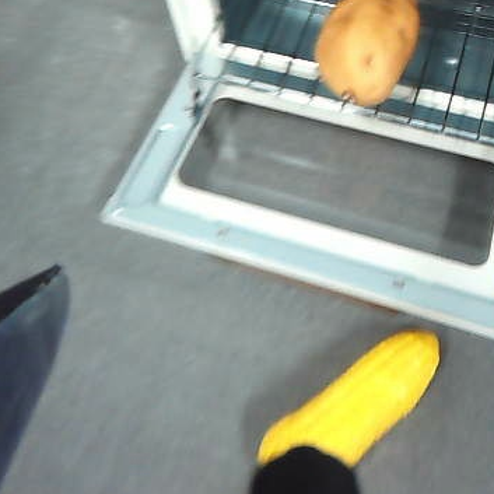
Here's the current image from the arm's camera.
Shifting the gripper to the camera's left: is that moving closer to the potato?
no
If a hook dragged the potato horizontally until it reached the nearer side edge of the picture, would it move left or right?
right
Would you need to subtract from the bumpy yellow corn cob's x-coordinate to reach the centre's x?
yes
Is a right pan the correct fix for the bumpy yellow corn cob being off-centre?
yes
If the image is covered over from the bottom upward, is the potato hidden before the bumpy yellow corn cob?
no
